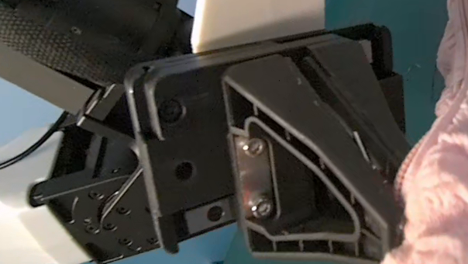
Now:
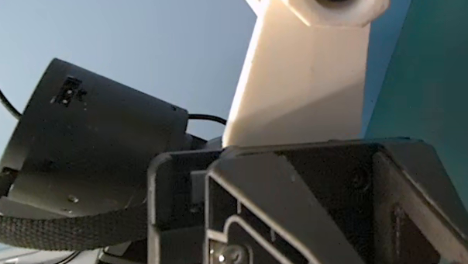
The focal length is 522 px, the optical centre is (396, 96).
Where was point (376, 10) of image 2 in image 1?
moved
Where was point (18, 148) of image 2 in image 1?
moved
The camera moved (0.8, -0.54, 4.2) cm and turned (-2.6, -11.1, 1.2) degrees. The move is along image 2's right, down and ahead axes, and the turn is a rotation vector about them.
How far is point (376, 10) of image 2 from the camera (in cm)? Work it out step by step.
In image 1: it moved, so can't triangulate
Estimated depth: about 16.9 cm
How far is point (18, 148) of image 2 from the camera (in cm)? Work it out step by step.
In image 1: it moved, so can't triangulate
Estimated depth: about 22.5 cm
